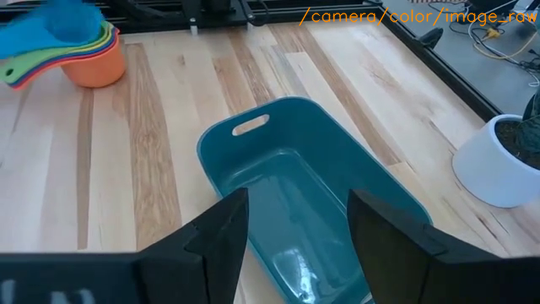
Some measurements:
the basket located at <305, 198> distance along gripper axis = 189 millimetres
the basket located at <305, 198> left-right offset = right: 26 millimetres
